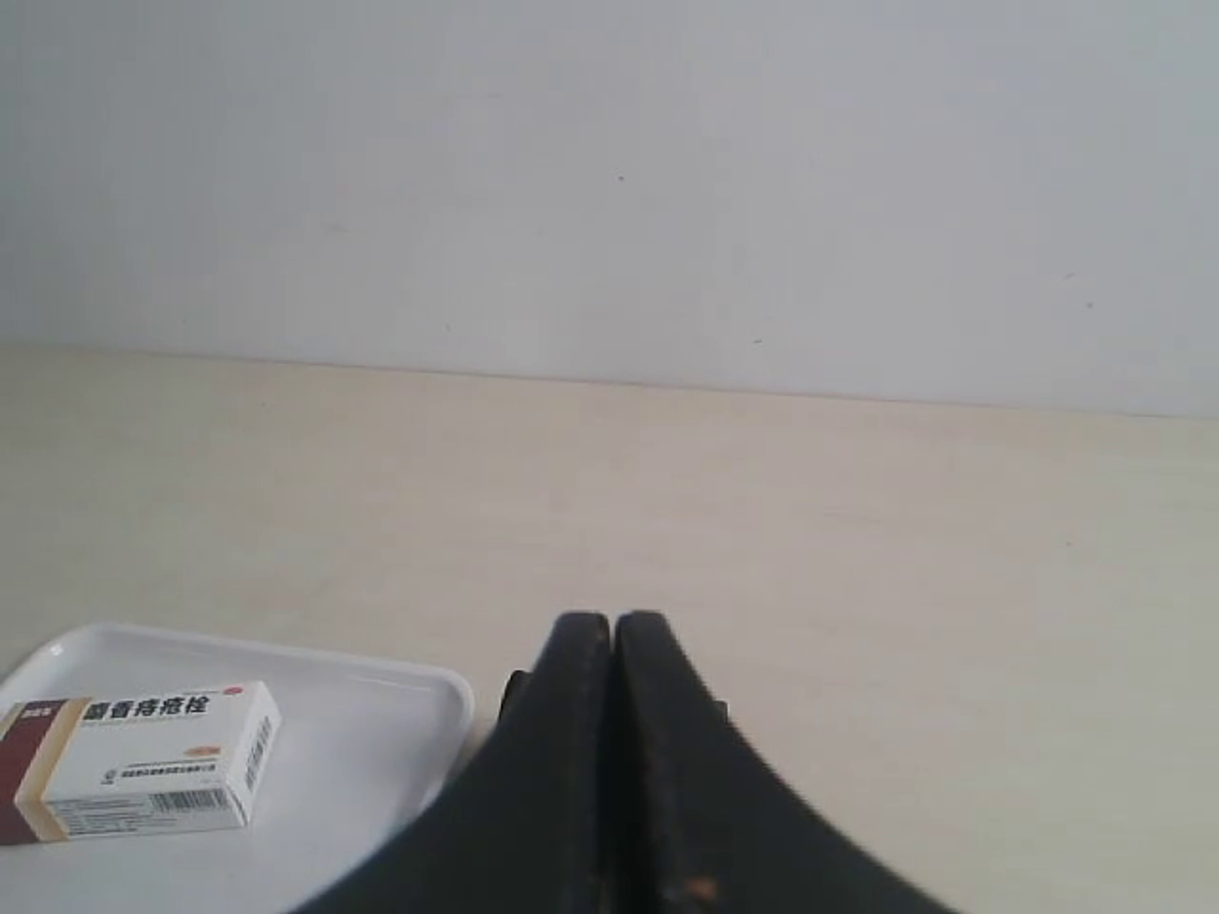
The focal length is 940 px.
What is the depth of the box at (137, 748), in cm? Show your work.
Real span: about 6.3 cm
Endpoints: (133, 696), (144, 834)
Span in pixels = sqrt((144 - 133)^2 + (834 - 696)^2) = 138 px
Depth = focal length * real span / span in pixels = 940 * 6.3 / 138 = 42.9 cm
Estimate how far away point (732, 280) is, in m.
0.65
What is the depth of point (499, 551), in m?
0.57
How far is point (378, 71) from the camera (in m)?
0.64
